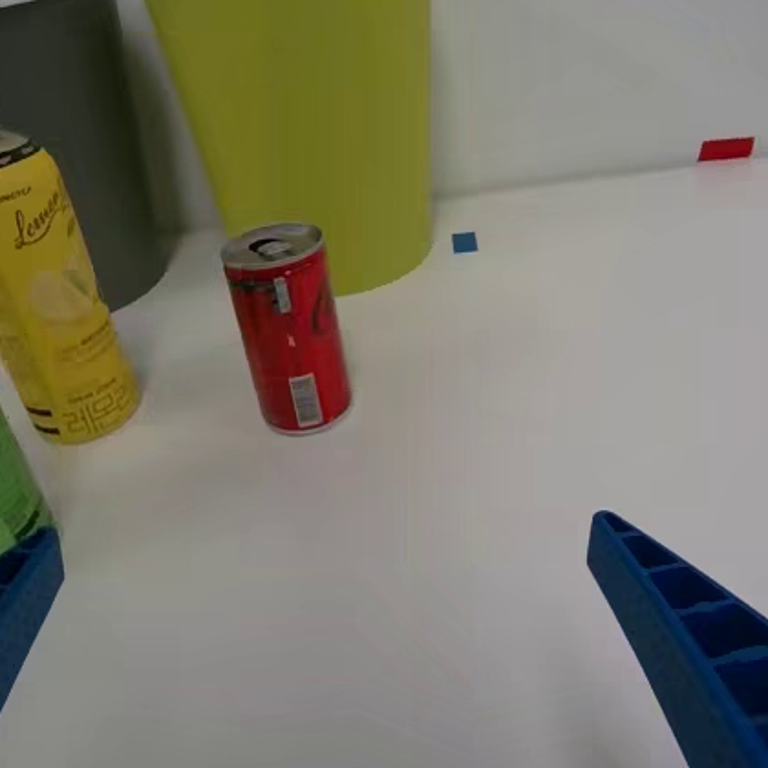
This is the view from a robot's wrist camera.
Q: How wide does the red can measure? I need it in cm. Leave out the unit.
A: 5
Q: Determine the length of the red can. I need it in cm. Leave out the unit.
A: 11
